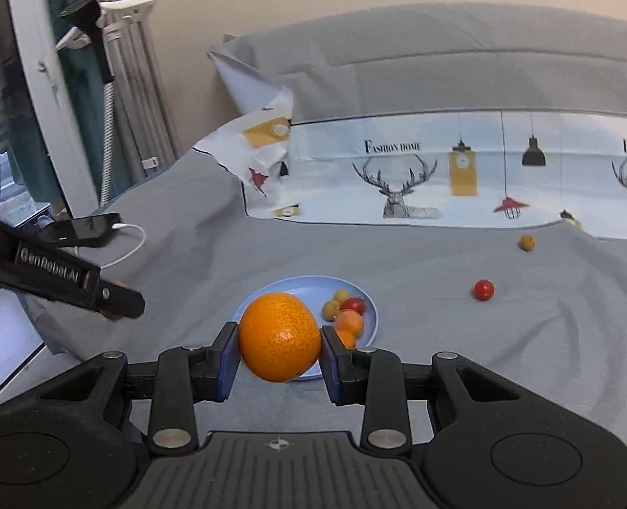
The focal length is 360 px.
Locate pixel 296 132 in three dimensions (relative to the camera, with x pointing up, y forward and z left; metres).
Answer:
(0.285, 0.820, 0.038)

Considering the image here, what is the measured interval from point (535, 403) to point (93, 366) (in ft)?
0.34

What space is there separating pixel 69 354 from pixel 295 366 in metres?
0.42

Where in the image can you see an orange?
(280, 337)

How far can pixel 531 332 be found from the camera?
16.31 inches

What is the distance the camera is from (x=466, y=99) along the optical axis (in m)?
0.67

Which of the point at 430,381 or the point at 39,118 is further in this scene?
the point at 39,118

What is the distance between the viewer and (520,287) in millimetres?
492

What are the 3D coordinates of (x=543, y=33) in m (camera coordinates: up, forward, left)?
(0.452, 0.547, -0.495)

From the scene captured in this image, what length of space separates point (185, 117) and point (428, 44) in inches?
33.15

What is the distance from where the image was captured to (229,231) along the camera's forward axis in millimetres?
696

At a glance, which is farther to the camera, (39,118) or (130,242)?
(39,118)

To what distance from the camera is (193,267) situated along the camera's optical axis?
589mm

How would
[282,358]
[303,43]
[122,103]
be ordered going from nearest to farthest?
[282,358], [303,43], [122,103]

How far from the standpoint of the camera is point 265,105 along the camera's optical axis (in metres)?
0.79

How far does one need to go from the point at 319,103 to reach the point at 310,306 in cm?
48.5

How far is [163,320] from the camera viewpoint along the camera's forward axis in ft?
1.68

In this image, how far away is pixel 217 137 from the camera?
753 millimetres
